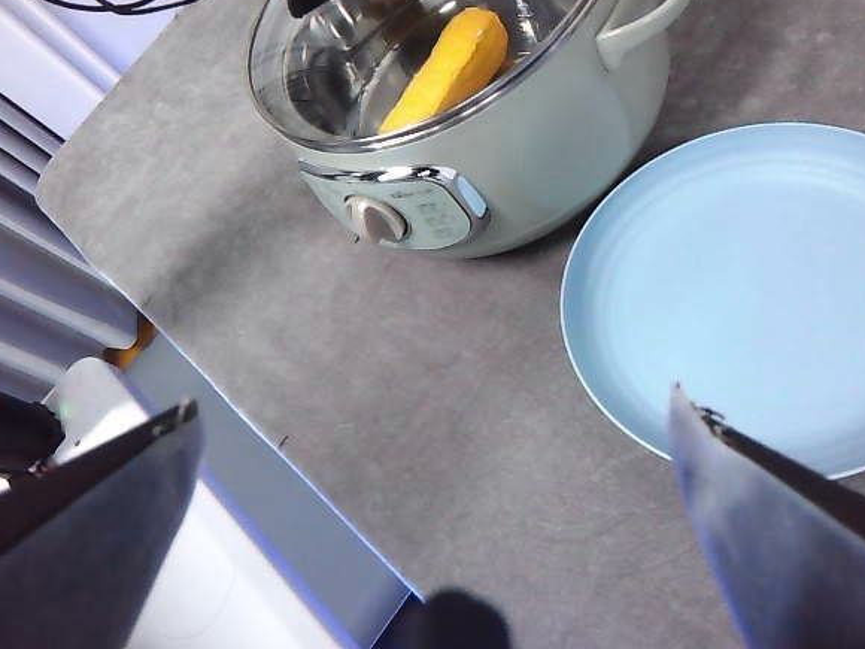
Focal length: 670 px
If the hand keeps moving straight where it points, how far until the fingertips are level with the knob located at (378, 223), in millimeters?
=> ~263 mm.
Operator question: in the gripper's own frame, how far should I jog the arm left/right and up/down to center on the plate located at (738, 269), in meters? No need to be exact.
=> Right by 0.16 m and down by 0.05 m.
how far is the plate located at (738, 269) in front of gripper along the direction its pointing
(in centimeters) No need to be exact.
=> ~23 cm.
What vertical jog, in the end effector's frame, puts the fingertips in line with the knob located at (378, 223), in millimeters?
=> Down by 33 mm.
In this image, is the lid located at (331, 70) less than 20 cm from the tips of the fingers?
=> No.
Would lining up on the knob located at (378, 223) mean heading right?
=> No.
